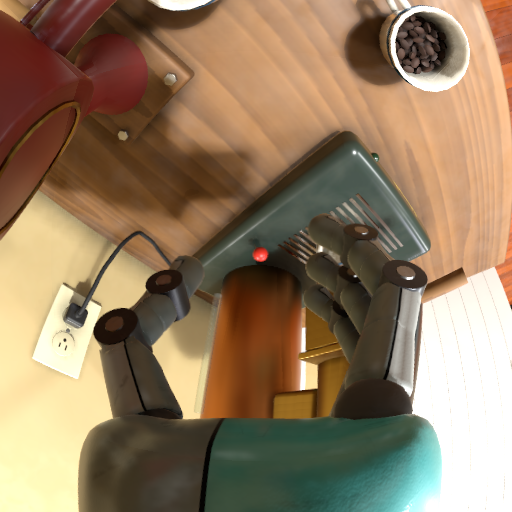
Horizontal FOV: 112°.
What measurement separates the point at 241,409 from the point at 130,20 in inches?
13.93

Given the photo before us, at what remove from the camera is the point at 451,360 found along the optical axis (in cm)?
105.1

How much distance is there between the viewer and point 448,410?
91.1 centimetres

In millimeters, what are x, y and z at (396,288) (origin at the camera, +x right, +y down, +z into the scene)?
(38, 9, 63)

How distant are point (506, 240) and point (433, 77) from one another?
0.332m

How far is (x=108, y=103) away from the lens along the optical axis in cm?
16.0

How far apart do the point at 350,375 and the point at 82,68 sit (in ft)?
0.739

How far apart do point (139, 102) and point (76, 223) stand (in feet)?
0.823

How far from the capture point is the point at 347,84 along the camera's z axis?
0.177 m

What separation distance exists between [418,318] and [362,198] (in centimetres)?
18.5

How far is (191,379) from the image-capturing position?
0.413m

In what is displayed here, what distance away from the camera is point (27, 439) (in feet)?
0.566

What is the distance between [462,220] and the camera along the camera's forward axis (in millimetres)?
272

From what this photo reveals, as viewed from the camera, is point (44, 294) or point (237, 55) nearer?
point (237, 55)

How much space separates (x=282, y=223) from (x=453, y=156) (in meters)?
0.204

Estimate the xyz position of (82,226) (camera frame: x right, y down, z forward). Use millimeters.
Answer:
(-274, -47, 348)

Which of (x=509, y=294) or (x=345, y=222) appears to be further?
(x=509, y=294)

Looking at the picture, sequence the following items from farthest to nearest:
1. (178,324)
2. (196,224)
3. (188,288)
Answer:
(178,324), (196,224), (188,288)

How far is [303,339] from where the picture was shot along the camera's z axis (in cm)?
73.5

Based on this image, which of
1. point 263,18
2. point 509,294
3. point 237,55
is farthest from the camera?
point 509,294

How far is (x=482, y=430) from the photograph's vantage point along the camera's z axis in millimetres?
730

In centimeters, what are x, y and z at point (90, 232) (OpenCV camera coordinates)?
(-26.3, -3.7, 35.7)

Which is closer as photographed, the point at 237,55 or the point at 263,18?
the point at 263,18
